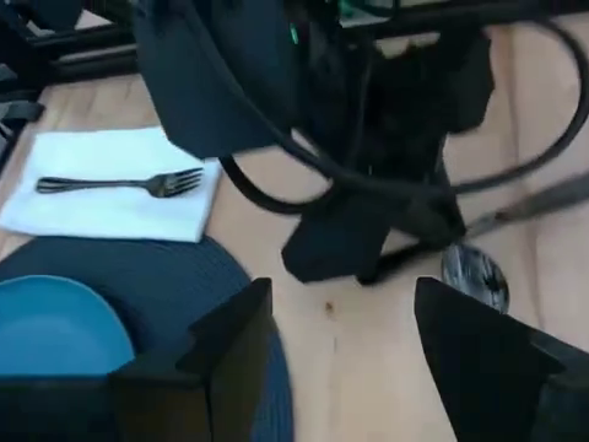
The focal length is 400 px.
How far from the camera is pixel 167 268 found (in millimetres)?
343

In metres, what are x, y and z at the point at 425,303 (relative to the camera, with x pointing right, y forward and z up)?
(0.032, 0.097, -0.020)

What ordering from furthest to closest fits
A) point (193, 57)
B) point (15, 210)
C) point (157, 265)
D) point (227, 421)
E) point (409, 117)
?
1. point (15, 210)
2. point (157, 265)
3. point (409, 117)
4. point (193, 57)
5. point (227, 421)

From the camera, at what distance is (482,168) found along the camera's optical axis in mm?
306

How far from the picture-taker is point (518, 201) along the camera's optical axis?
0.942ft

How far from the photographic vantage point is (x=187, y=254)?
1.129ft

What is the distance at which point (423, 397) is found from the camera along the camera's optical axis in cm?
24.9

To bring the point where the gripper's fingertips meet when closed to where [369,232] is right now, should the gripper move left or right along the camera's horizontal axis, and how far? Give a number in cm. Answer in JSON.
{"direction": "right", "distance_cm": 2.6}

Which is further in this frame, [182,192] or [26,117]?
[26,117]

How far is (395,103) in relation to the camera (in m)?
0.205

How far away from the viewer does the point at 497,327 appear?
0.239 ft

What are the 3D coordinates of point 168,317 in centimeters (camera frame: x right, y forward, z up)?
(-10.1, 32.2, -7.8)

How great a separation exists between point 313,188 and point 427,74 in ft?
0.525

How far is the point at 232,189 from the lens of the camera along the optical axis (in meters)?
0.365

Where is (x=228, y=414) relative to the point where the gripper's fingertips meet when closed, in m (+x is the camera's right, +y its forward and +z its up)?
(-0.024, -0.042, -0.013)

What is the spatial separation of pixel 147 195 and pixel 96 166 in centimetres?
8.6

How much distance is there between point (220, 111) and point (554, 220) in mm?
248

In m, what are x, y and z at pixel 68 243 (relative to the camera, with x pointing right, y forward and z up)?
(-0.219, 0.389, -0.022)

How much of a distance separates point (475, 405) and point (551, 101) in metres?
0.326

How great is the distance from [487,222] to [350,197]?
136mm

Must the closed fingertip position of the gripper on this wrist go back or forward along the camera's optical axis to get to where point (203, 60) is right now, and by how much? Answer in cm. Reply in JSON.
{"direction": "forward", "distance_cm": 3.3}

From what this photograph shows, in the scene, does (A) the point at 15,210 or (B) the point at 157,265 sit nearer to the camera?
(B) the point at 157,265

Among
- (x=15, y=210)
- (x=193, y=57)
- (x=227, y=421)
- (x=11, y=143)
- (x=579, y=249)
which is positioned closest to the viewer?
(x=227, y=421)

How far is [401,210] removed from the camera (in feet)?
0.714

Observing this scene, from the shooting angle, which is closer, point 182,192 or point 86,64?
point 182,192

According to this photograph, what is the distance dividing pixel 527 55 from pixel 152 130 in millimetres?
362

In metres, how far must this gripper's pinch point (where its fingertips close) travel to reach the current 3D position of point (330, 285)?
0.193
